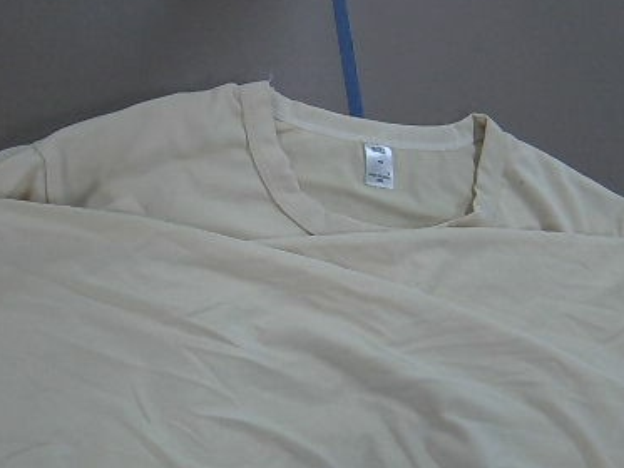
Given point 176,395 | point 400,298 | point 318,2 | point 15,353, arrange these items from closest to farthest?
1. point 15,353
2. point 176,395
3. point 400,298
4. point 318,2

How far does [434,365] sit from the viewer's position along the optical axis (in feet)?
1.367

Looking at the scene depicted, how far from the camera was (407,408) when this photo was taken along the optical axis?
1.307 feet

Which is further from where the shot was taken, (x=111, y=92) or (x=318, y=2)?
(x=318, y=2)

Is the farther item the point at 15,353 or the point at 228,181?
the point at 228,181

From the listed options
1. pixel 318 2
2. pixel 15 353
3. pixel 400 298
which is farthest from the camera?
pixel 318 2

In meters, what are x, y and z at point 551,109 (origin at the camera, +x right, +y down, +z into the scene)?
(0.164, -0.086, 0.548)

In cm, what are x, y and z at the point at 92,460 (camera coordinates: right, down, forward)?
(-8.9, 9.3, 31.3)

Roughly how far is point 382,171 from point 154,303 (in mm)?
165

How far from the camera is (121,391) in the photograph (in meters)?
0.328

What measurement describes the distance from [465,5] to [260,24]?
170 millimetres

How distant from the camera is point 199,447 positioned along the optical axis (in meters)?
0.338

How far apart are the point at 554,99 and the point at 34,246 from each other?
37.9 centimetres

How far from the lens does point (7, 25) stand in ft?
1.183

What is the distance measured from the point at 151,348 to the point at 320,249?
11.0cm

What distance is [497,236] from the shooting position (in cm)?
47.4

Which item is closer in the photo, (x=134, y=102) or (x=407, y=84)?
(x=134, y=102)

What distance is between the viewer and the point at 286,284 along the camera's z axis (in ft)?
1.274

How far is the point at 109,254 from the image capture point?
34.5 centimetres

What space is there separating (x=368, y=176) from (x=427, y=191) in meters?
0.041

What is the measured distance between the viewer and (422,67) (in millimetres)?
496

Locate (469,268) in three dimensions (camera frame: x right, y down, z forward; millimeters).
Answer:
(90, 20, 456)

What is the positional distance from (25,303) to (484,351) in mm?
248
